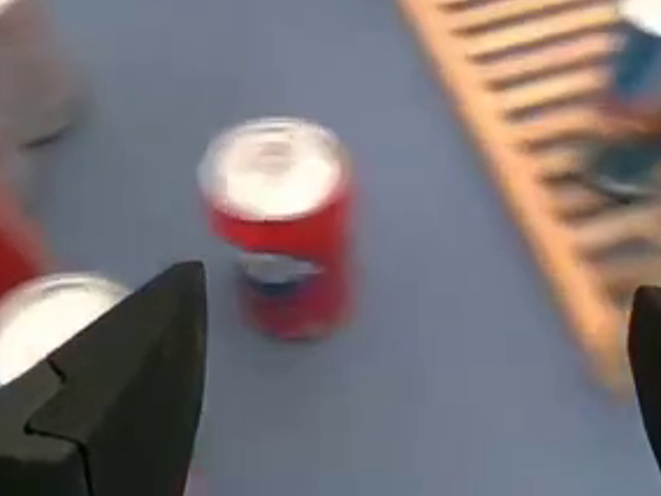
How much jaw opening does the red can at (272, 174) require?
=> around 0.056 m
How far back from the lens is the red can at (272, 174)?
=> around 0.322 m
